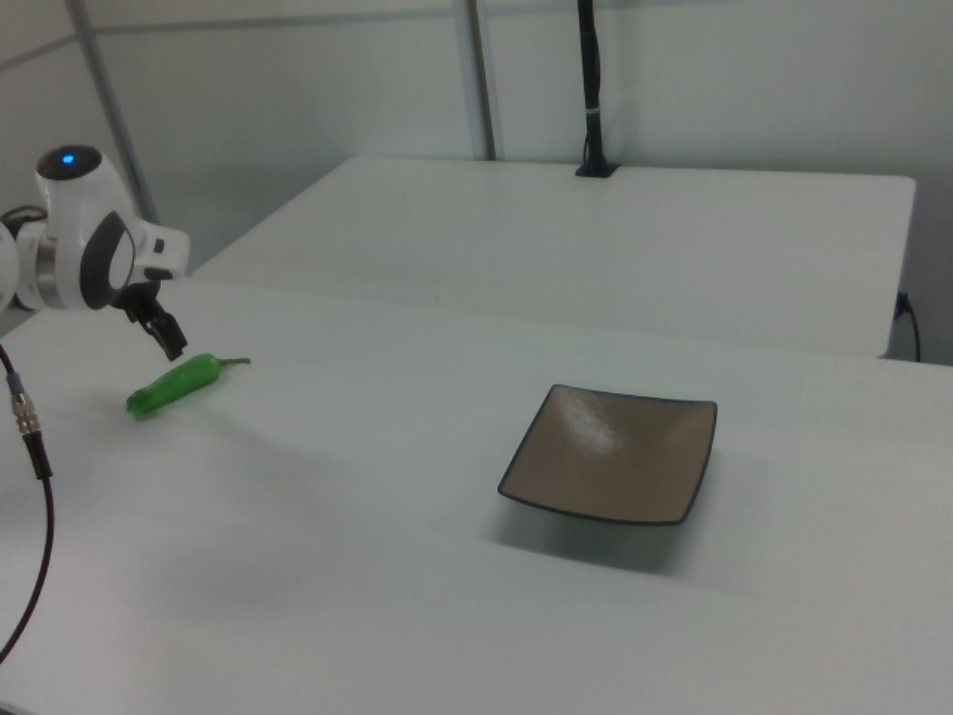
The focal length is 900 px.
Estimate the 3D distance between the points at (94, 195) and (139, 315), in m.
0.244
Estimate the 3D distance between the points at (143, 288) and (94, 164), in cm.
20.2
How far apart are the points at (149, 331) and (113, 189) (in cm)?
24.8
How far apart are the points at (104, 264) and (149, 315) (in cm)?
21.0
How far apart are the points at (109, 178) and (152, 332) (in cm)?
26.6
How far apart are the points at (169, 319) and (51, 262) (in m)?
0.230
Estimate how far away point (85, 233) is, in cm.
98.3
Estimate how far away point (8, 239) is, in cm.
77.8
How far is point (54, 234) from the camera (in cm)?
97.7
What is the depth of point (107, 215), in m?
1.015
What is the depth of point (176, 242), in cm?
113.4
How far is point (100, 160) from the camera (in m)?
1.008
